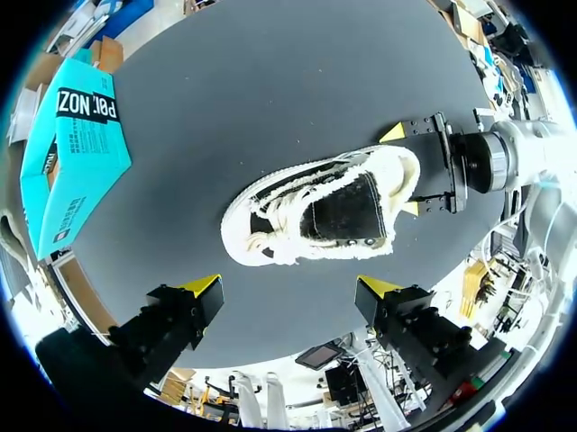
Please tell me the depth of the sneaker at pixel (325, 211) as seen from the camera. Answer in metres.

0.164 m

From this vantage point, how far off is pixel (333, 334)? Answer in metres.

0.315 m

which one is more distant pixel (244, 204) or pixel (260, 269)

pixel (260, 269)

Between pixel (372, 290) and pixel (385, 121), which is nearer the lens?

pixel (372, 290)

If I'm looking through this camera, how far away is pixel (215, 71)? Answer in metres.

0.198 m

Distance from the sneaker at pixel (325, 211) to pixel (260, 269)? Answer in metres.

0.154 m

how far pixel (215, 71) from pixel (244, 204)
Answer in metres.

0.196 m

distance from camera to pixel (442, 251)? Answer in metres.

0.290 m

